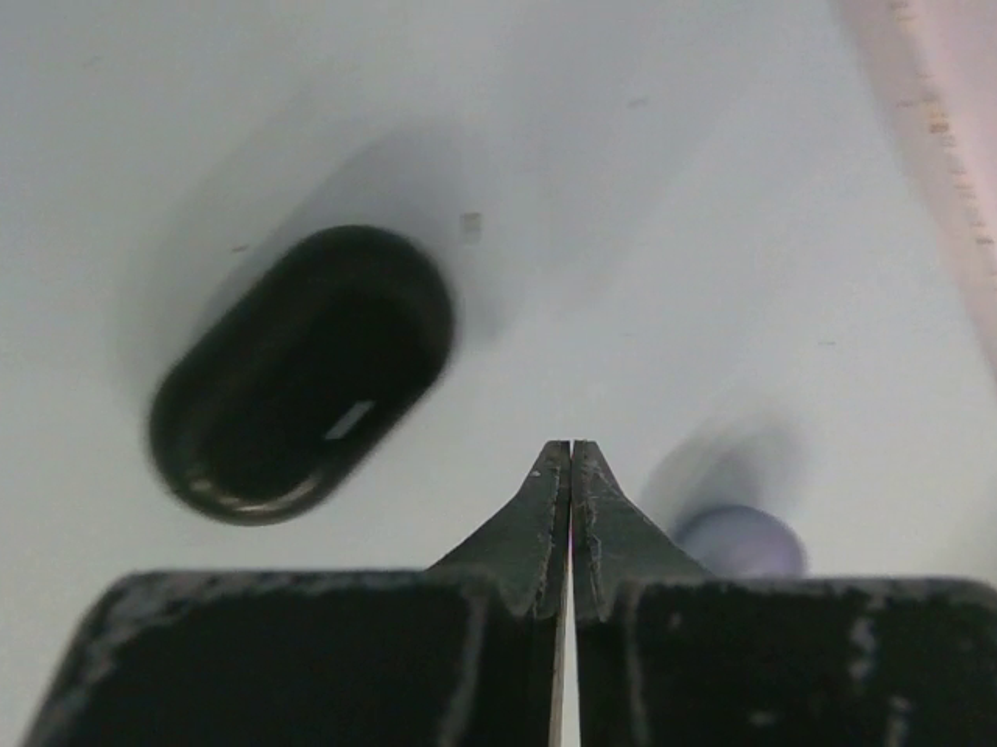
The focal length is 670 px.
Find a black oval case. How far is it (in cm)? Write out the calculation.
Position in the image: (304, 375)
Edge pixels: (184, 502), (420, 251)
Span in pixels = sqrt((420 - 184)**2 + (502 - 251)**2) = 345 px
Physical span ~ 6.6 cm
Depth = focal length * physical span / span in pixels = 670 * 6.6 / 345 = 12.8 cm
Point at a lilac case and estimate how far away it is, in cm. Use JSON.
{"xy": [740, 539], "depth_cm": 19.5}
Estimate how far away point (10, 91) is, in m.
0.109
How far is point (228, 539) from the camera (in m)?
0.148
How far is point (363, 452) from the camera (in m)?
0.138
